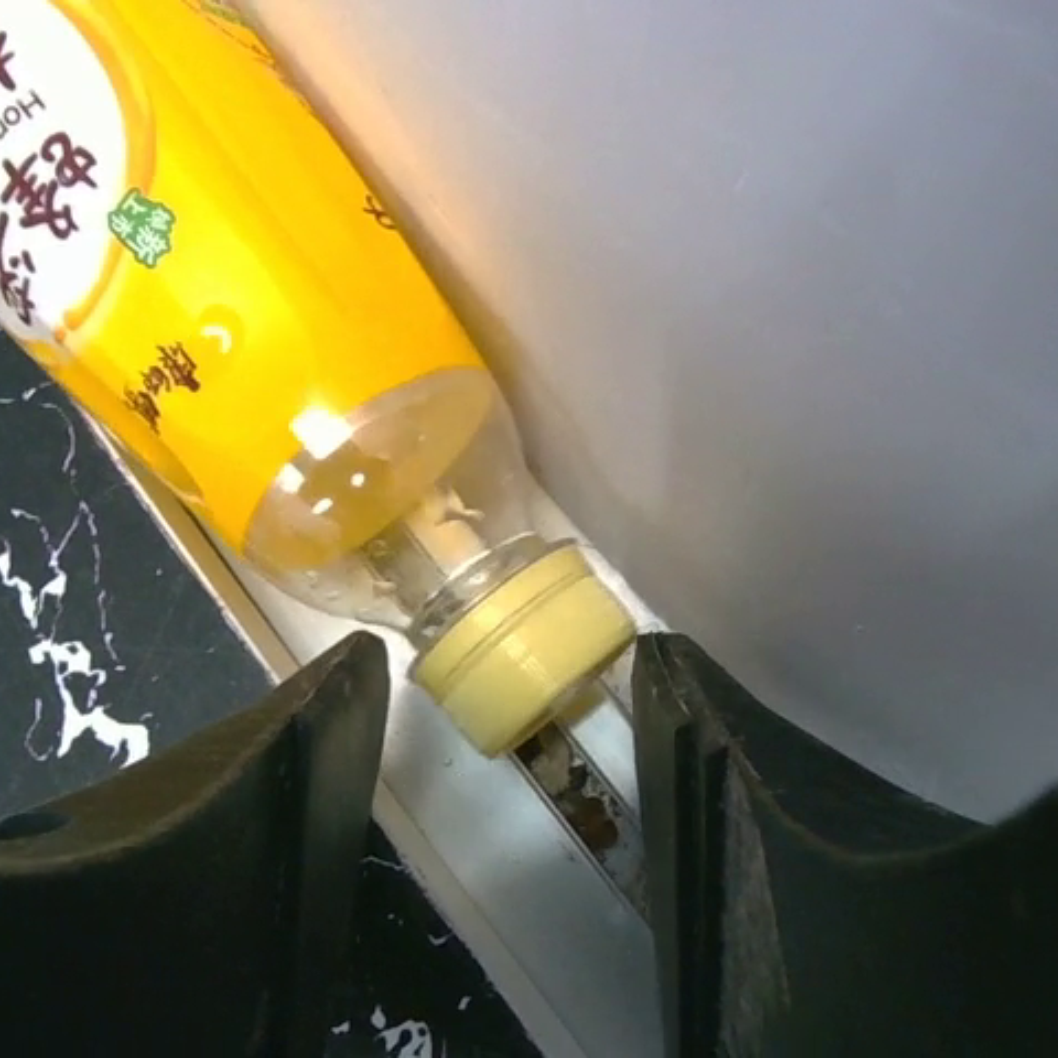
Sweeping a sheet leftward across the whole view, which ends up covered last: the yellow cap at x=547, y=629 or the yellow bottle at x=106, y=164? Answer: The yellow bottle
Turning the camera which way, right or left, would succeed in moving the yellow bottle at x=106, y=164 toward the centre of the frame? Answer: Left
